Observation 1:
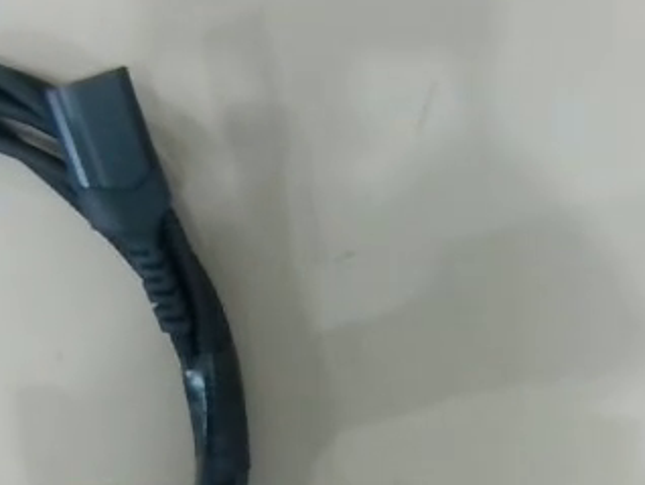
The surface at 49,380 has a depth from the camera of 17.5cm.
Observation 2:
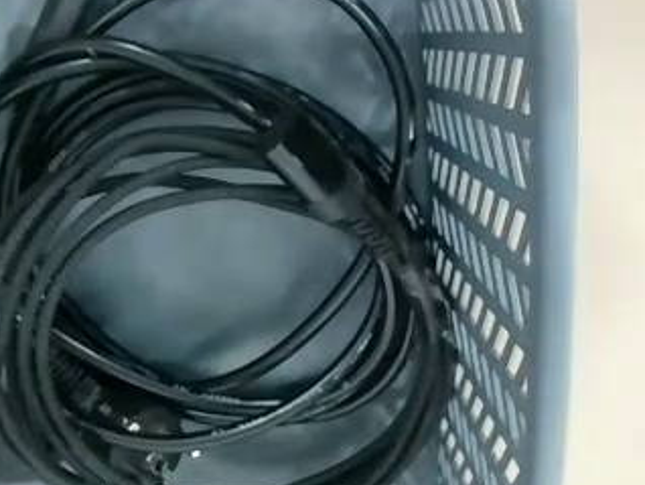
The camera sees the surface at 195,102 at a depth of 24.2cm.
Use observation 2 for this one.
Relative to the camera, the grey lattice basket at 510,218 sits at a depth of 17.7cm.
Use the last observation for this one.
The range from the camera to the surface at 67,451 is 24.9cm.
